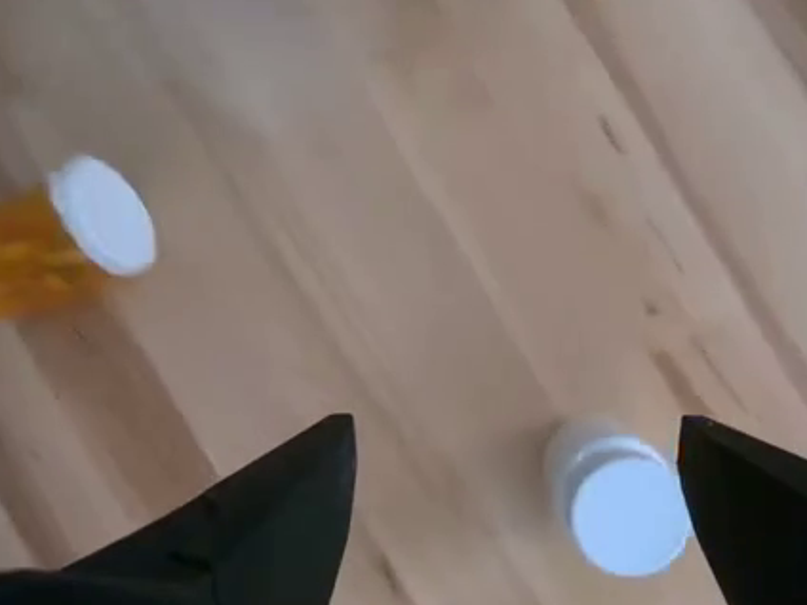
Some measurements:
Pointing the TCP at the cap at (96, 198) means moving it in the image up.
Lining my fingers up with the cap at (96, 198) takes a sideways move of 146 mm left.
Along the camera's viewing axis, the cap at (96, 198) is 225 mm out.
